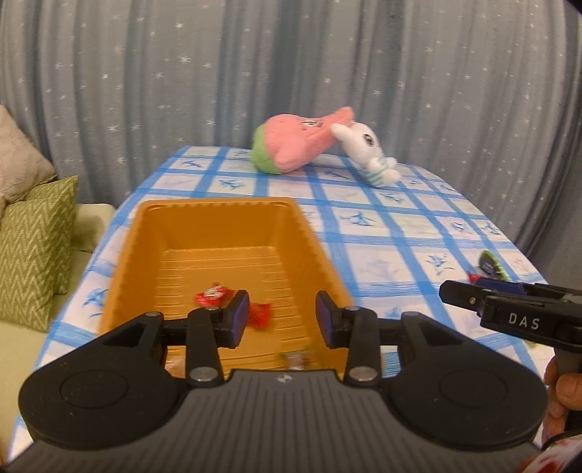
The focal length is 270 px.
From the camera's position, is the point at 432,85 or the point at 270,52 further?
the point at 432,85

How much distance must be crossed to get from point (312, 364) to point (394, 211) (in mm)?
378

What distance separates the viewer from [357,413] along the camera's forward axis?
0.152 ft

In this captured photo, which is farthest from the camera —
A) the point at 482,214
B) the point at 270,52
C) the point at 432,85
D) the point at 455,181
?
the point at 455,181

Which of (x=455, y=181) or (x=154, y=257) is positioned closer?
(x=154, y=257)

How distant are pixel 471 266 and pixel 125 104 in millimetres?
983

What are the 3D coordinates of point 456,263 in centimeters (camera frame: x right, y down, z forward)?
(29.3, 5.7, 39.2)

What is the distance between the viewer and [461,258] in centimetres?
40.2

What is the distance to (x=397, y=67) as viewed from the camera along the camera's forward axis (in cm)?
64.6

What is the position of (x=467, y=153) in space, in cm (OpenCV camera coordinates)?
(69.0, -28.9, 81.9)

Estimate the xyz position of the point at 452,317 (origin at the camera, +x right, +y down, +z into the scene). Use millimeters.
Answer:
(221, 113, 292)

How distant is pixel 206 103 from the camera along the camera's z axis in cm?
71.5

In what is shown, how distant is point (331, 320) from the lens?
0.100 m

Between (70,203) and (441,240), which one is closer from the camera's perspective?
(441,240)

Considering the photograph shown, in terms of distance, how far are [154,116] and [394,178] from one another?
712 mm

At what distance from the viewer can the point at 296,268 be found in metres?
0.313

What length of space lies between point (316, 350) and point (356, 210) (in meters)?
0.318

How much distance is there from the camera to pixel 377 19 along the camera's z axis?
0.585 meters

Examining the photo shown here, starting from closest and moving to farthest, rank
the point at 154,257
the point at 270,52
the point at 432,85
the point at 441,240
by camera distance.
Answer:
the point at 154,257, the point at 441,240, the point at 270,52, the point at 432,85

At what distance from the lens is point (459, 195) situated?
0.649m

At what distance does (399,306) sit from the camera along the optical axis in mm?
307

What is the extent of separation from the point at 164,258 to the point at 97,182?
79.5 cm

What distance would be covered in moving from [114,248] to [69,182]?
58.9 cm
